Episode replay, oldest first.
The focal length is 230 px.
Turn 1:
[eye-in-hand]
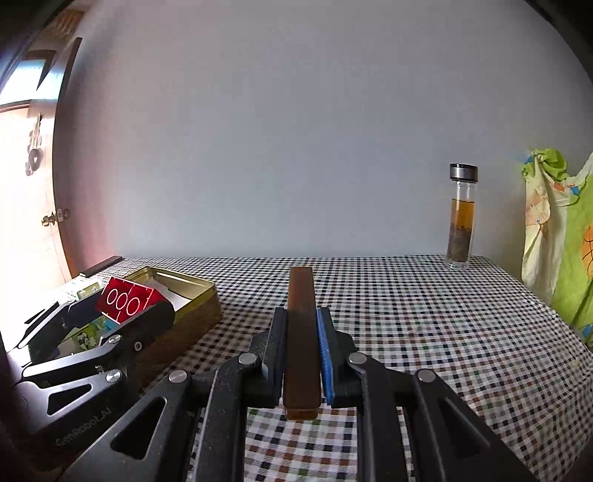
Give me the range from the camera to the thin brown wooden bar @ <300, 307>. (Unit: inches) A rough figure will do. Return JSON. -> {"answer_in": 5}
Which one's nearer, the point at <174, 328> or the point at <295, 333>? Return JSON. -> {"answer": "point at <295, 333>"}
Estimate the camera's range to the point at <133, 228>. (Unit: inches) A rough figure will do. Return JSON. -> {"answer_in": 23}
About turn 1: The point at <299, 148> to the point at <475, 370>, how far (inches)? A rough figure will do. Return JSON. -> {"answer_in": 19}
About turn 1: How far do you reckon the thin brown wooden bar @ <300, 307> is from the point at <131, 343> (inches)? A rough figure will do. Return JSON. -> {"answer_in": 4}
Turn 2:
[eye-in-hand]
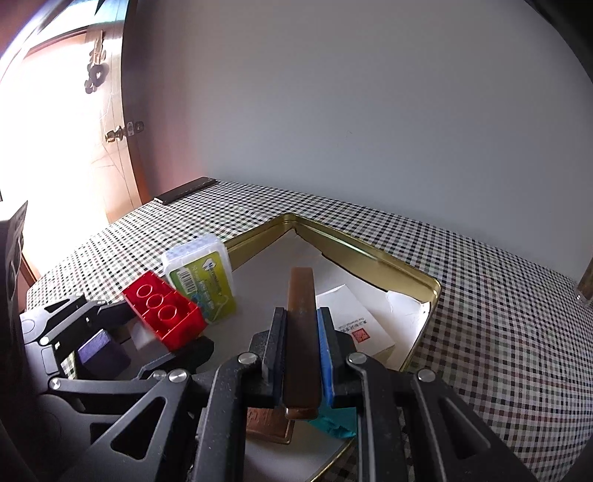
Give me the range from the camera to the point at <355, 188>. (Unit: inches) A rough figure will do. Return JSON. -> {"answer_in": 17}
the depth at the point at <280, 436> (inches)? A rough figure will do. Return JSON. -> {"answer_in": 4}
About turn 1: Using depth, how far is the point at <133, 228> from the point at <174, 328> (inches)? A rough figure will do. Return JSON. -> {"answer_in": 22}
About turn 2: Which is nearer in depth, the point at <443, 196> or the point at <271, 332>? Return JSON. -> {"answer": "point at <271, 332>"}
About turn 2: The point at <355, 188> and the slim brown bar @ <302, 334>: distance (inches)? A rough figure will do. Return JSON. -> {"answer_in": 15}
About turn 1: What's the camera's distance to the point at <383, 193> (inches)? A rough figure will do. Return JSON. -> {"answer_in": 17}
